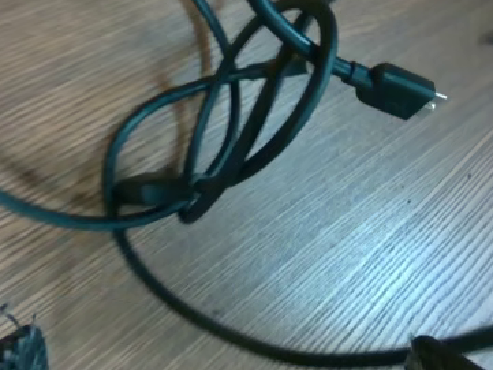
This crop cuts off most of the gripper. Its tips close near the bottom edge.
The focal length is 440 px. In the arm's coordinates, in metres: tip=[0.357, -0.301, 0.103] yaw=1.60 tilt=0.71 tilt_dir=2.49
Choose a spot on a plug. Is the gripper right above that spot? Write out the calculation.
Plug: pixel (393, 90)
Going straight down, the gripper lands at: (106, 288)
Offset right in the picture ≈ 0.064 m
Offset up in the picture ≈ 0.071 m
Picture right, in the arm's axes = (cos(yaw), sin(yaw)) = (cos(1.60), sin(1.60)) = (-0.029, 1.000)
Picture up, in the arm's axes = (-sin(yaw), cos(yaw)) = (-1.000, -0.029)
Move = offset right × picture right + offset up × picture up = 0.064 × (-0.029, 1.000) + 0.071 × (-1.000, -0.029) = (-0.073, 0.062) m
New position = tip + move = (0.357, -0.301) + (-0.073, 0.062) = (0.284, -0.239) m
Distance to move = √((-0.073)² + 0.062²) = 0.096 m
Lined up (within 0.02 m)? 0.096 ≥ 0.02, so no
